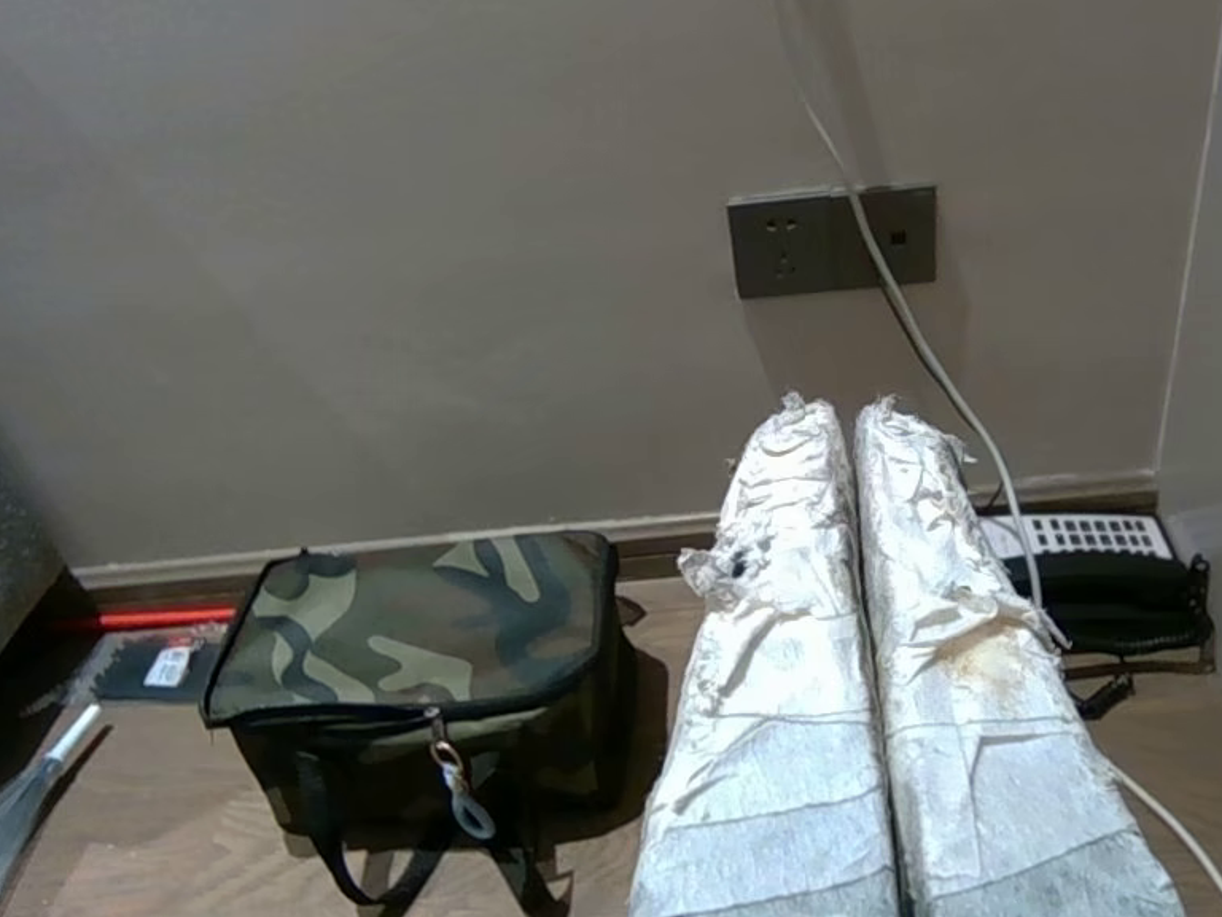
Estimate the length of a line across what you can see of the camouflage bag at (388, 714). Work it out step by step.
True span: about 33.2 cm
Endpoints: (202, 701), (628, 731)
Span in the image = sqrt((628 - 202)^2 + (731 - 701)^2) = 427 px
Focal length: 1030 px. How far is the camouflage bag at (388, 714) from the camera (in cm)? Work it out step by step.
Distance from the camera = focal length * true span / span in the image = 1030 * 33.2 / 427 = 80.1 cm
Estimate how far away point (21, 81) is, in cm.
78.8
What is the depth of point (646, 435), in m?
1.012
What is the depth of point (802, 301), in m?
0.922
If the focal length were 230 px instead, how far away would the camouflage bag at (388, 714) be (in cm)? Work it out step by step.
Distance from the camera = focal length * true span / span in the image = 230 * 33.2 / 427 = 17.9 cm
